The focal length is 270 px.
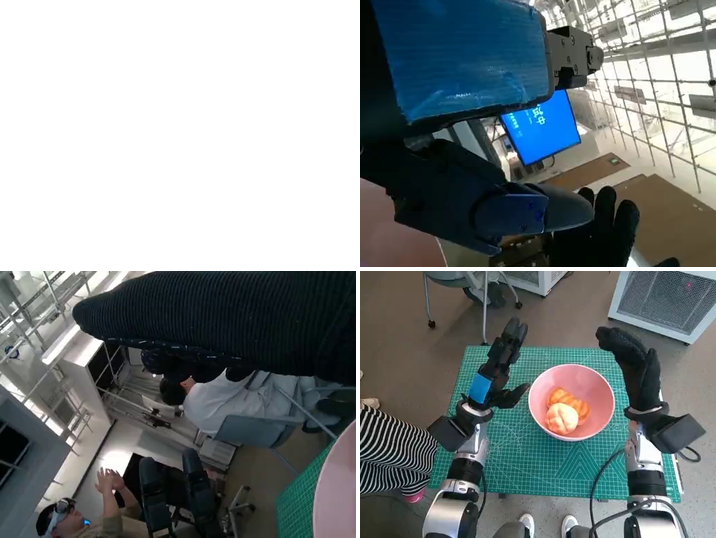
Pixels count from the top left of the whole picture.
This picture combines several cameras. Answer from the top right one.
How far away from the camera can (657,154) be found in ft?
13.005

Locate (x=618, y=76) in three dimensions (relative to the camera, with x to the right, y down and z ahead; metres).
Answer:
(1.322, -0.928, 4.396)

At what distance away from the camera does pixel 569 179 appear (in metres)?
4.259

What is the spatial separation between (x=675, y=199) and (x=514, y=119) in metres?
2.391

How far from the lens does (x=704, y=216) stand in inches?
98.06

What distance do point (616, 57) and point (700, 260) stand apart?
10.236 ft

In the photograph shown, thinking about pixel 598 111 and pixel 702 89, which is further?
pixel 598 111

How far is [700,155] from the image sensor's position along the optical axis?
3.217m

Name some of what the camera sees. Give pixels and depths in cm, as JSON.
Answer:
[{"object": "bowl", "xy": [396, 255], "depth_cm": 29.3}]

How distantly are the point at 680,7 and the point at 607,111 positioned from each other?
2514mm

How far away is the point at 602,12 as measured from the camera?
4.017m

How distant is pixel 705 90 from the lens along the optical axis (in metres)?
2.763

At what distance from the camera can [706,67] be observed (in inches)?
104.10

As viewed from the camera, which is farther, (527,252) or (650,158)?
(650,158)

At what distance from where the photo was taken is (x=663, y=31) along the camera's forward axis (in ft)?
10.003

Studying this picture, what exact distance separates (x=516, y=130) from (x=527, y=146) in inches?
4.15

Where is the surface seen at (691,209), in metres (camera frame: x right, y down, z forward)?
(1.579, 0.782, 2.641)

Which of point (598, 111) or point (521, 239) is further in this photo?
point (598, 111)
